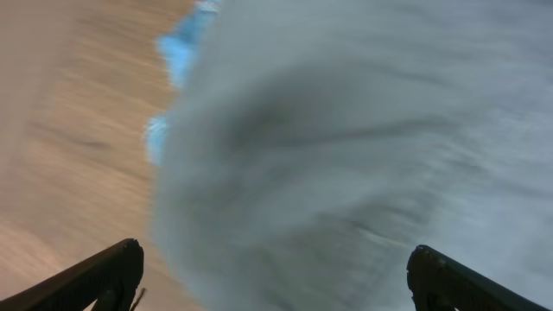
Q: How far past the fingertips, in the pointing direction, is the grey cloth at (429, 72), in cm?
A: 13.7
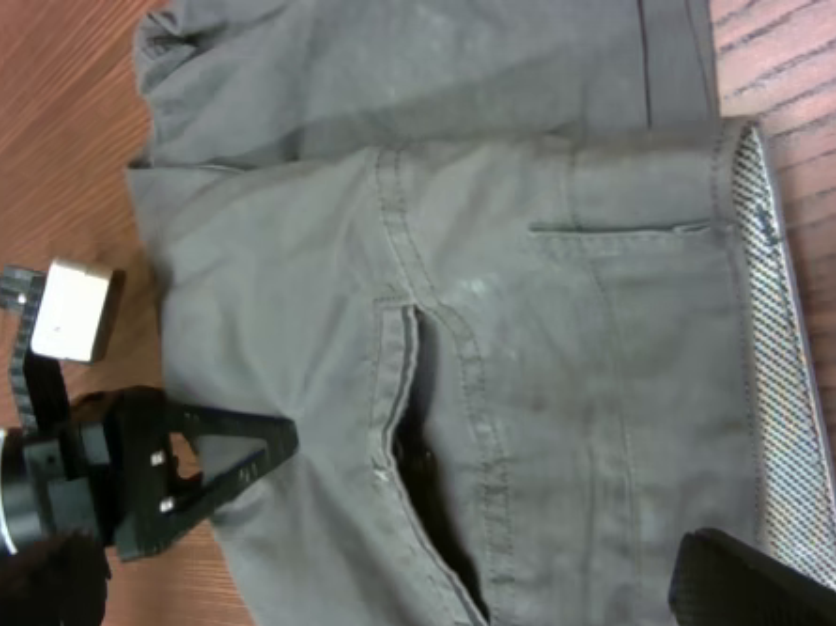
Q: How far past the fingertips, in the pointing direction, is the grey cloth at (455, 297), in cm?
A: 14.0
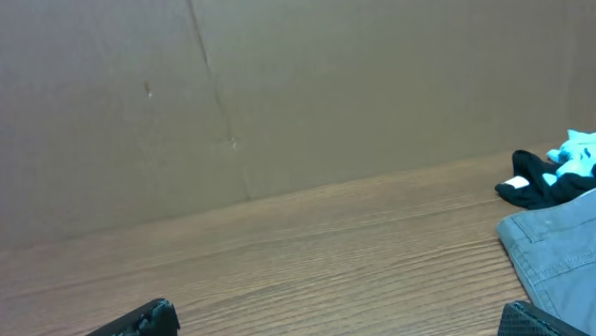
Q: How far past the fingertips, in the pointing direction, is the grey cloth at (593, 246), in cm?
A: 20.4
